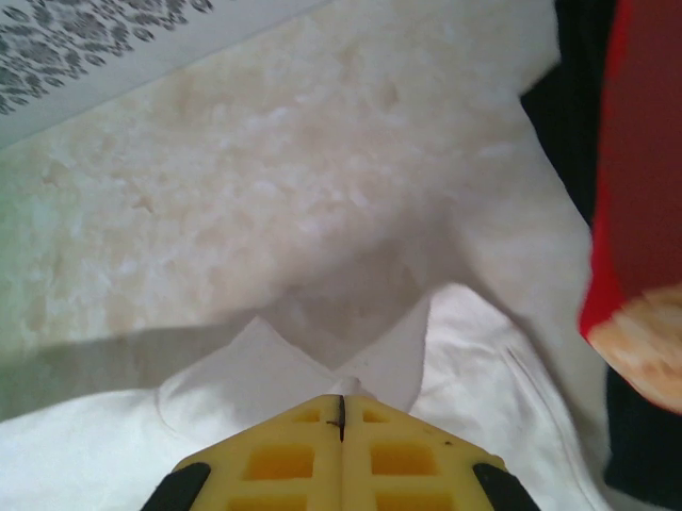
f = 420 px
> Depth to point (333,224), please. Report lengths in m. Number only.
0.261
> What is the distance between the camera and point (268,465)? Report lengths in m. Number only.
0.071
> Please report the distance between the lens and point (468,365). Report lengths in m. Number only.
0.213
